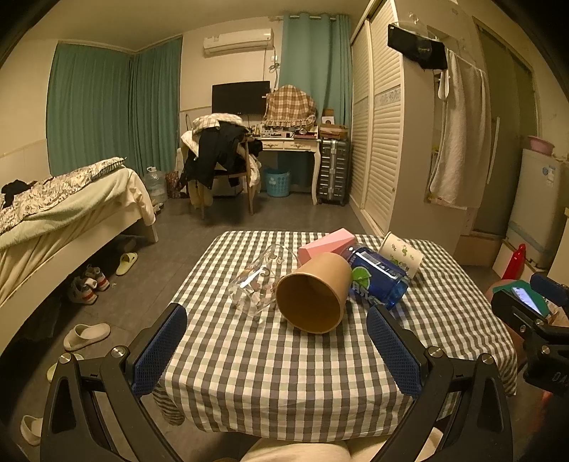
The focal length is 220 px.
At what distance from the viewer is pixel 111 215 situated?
3.321ft

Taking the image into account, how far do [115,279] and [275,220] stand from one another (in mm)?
1361

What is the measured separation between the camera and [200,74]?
2.09 metres

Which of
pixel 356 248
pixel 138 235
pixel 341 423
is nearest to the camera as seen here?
pixel 341 423

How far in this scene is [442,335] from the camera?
8.92 inches

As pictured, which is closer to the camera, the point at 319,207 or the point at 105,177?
the point at 105,177

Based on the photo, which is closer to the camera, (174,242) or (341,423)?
(341,423)

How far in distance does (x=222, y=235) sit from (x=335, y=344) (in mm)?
365

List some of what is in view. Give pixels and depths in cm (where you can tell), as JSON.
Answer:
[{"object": "bed", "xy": [53, 220]}, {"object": "clear glass cup", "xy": [257, 284]}, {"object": "checked table", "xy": [284, 373], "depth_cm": 20.9}, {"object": "brown paper cup", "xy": [314, 293], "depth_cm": 31.3}, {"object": "pink box", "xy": [325, 245], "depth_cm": 36.2}]

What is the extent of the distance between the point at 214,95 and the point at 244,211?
1.59 m

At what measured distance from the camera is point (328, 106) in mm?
2132

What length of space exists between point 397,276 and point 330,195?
82.09 inches

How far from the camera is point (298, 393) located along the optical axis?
186 mm

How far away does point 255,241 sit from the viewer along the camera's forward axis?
48.0 cm

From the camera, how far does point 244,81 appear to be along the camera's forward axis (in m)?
2.09

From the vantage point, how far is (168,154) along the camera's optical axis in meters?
2.69

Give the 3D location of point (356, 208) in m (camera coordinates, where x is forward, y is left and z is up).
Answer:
(2.008, -0.772, 0.346)

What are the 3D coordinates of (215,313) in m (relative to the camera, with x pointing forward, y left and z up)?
(0.288, 0.085, -0.098)
